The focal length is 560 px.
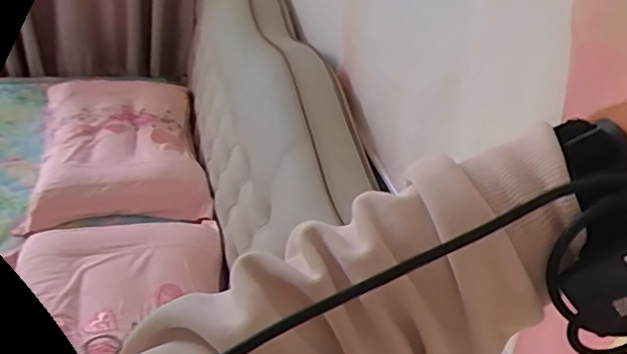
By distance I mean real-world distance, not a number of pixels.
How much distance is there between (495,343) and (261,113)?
0.993 m

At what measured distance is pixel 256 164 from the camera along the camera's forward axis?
3.481 feet

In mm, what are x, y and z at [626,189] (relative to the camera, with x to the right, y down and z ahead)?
(133, 5, 237)

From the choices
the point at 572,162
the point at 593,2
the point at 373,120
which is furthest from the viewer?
the point at 373,120

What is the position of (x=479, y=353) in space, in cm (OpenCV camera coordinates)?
(7.9, 8.4, 26.7)

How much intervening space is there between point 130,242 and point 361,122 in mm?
536

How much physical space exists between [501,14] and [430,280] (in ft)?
1.850

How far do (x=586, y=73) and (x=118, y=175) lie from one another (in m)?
1.146

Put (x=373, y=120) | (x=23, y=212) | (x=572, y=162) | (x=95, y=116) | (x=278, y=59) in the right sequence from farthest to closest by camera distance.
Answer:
(x=95, y=116)
(x=23, y=212)
(x=278, y=59)
(x=373, y=120)
(x=572, y=162)

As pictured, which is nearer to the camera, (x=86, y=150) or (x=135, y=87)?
(x=86, y=150)

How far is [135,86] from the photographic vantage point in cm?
168.2

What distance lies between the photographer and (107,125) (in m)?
1.514

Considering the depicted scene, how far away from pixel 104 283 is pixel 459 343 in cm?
95.3

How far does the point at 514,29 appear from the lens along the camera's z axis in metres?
0.733

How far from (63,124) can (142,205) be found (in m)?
0.394

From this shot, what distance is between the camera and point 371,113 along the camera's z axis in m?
0.979

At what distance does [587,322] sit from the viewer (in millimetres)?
262

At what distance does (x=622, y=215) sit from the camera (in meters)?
0.244

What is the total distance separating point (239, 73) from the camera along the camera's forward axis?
119.2 centimetres

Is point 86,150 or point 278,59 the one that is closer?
point 278,59

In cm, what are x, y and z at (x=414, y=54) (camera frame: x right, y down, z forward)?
(14.9, -18.0, 83.1)

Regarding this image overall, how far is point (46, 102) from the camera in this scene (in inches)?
64.35

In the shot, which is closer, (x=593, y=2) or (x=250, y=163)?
(x=593, y=2)
